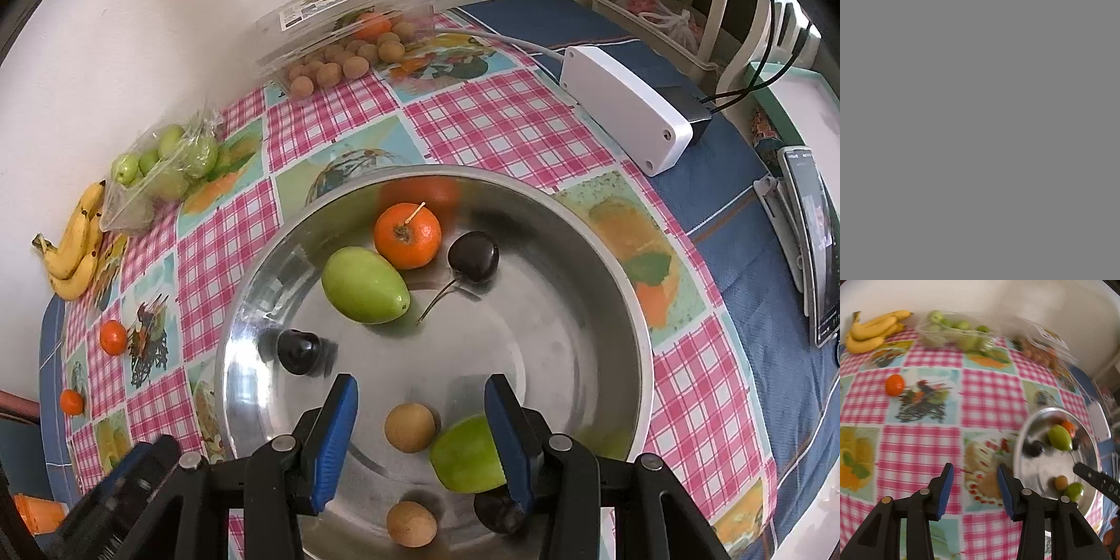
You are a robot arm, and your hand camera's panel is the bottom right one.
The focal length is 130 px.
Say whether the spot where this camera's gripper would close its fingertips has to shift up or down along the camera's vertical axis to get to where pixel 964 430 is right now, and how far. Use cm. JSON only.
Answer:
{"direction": "up", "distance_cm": 3.1}

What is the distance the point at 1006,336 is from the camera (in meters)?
0.365

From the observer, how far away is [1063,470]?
204 mm

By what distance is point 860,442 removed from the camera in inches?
5.62

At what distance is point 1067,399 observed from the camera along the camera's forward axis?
0.971 feet

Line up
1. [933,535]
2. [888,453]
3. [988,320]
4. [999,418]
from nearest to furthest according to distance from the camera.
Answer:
[933,535] → [888,453] → [999,418] → [988,320]

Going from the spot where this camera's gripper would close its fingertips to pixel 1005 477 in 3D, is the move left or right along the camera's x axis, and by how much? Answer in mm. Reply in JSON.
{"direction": "right", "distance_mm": 25}

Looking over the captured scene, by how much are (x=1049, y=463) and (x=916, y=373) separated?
0.294 meters

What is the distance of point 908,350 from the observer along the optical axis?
245mm

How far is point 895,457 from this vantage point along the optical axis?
152mm

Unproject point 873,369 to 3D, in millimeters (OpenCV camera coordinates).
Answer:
(-228, -117, 202)

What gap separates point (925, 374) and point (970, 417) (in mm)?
121

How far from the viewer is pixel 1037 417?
20.3 cm

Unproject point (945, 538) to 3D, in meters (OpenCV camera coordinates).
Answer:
(-0.044, 0.155, 0.118)

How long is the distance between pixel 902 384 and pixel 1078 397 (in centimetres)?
45.1

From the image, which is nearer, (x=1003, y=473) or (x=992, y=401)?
(x=1003, y=473)

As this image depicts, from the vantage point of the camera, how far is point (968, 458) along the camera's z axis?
0.582 ft

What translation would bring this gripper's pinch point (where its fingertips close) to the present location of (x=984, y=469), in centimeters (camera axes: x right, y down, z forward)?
(1.3, 2.3, 4.9)

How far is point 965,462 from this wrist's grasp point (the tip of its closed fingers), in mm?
51

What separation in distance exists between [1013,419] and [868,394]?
0.272 metres

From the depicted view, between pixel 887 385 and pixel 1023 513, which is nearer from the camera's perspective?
pixel 1023 513

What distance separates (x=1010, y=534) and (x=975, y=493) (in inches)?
3.58

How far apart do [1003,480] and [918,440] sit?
0.134m

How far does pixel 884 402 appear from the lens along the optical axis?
18.1cm

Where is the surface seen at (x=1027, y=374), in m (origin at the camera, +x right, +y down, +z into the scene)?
(0.113, -0.108, 0.287)

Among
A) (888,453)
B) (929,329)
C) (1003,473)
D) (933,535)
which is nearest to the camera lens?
(1003,473)

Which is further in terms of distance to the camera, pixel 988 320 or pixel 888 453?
pixel 988 320
